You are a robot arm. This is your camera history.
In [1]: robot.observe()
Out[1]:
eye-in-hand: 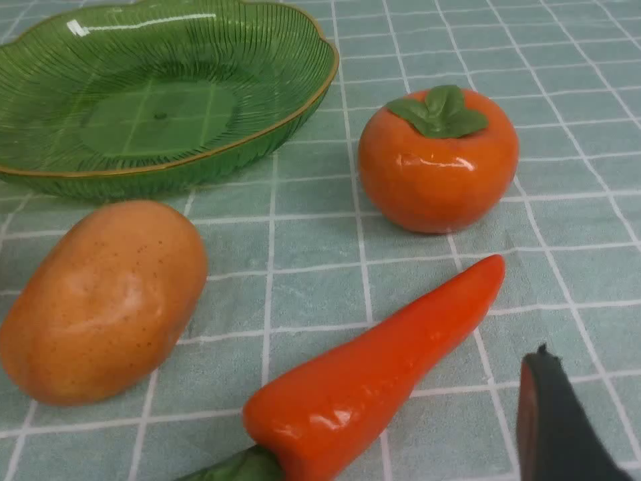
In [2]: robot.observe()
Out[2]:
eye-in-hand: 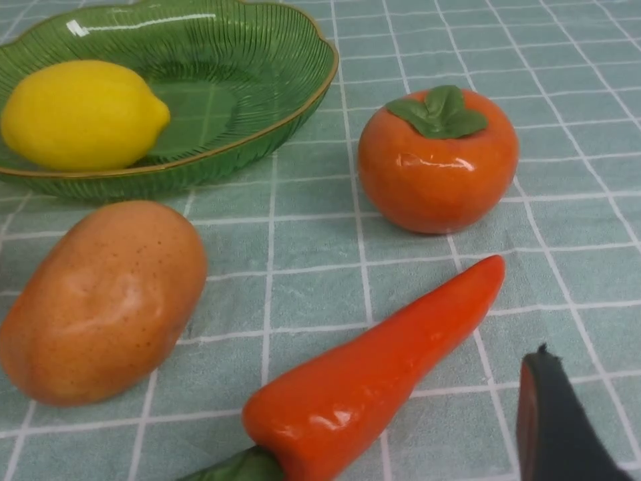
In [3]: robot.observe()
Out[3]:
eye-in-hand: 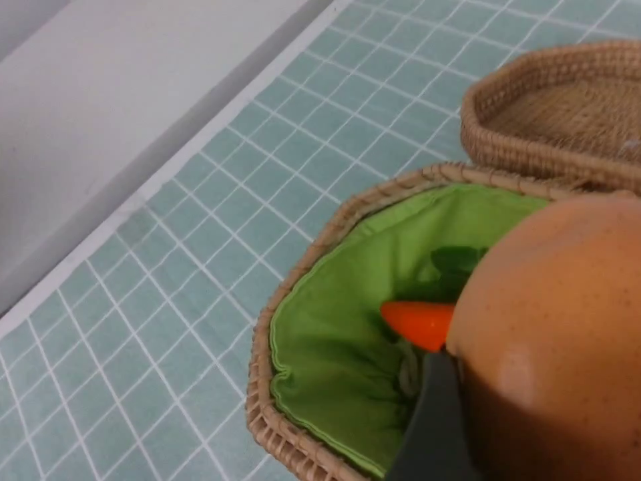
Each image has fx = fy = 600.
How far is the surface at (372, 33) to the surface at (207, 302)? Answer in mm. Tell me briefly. Around 351 millimetres, point to point.
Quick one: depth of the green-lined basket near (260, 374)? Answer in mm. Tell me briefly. 282 millimetres from the camera.
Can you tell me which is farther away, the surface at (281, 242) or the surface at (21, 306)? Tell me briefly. Farther: the surface at (21, 306)
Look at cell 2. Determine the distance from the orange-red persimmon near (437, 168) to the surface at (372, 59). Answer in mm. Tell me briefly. roughly 233 millimetres
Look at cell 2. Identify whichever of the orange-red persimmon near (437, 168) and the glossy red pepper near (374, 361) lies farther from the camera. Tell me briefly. The orange-red persimmon, I'd say.
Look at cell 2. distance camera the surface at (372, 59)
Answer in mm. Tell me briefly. Looks like 488 millimetres.
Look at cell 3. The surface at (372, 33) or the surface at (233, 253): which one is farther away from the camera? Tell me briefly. The surface at (372, 33), by depth.
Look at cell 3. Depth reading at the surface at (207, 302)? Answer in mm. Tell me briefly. 559 millimetres or so.
